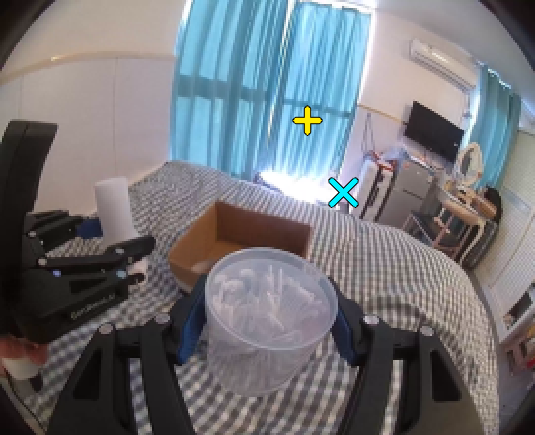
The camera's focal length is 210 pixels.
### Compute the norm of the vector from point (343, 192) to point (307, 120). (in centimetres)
94.4 cm.

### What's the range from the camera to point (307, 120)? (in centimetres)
214.8 cm.

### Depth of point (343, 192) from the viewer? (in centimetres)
232.7 cm.

